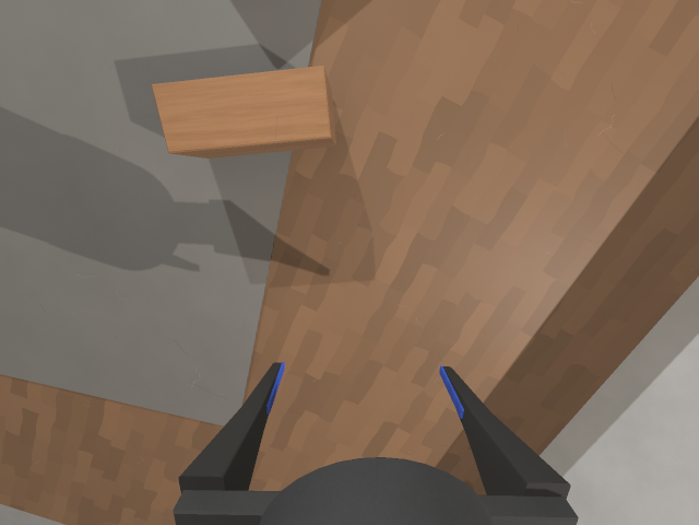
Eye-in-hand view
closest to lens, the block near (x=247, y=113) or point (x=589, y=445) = block near (x=247, y=113)
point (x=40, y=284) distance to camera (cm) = 21.9
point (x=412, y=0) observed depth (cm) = 16.2
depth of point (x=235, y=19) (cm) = 16.5
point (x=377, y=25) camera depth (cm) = 16.6
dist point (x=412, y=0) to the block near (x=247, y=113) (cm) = 11.8
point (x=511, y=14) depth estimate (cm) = 16.2
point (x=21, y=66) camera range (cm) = 17.5
